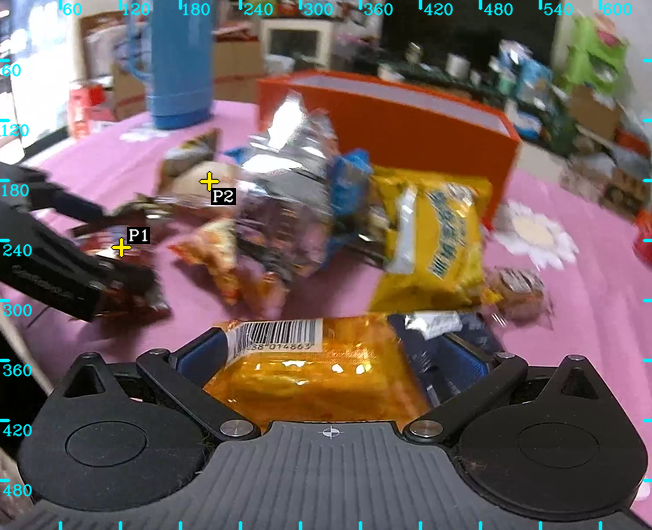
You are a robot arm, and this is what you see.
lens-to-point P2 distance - 25 centimetres
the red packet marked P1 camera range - 20 centimetres
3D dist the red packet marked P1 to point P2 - 9 centimetres
